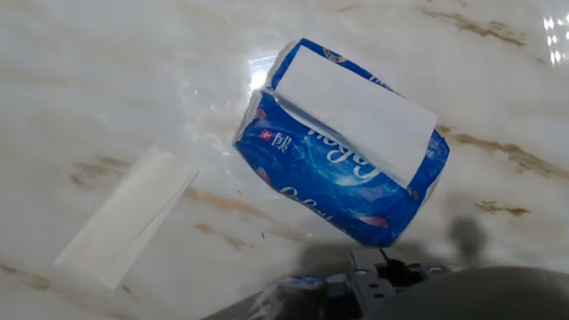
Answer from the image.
Q1. please estimate depth for the spot at (176, 304)
(Unit: mm)
A1. approximately 377 mm

Q2. Give the depth of the spot at (265, 220) relative to the camera. (Unit: mm)
A2. approximately 379 mm

Q3. Could you estimate how far the spot at (287, 203) is from the camera (mm)?
A3. approximately 379 mm

Q4. What's the distance to the spot at (416, 81) from the camera position (mm)?
A4. approximately 381 mm

Q5. How far does the camera sit from the spot at (13, 227) (mm)?
A5. approximately 378 mm

Q6. From where this photo was taken, how far away is the spot at (424, 153) (mm)?
A6. approximately 337 mm

Q7. Are the camera and the spot at (172, 46) separated by more than 640 mm?
A7. no

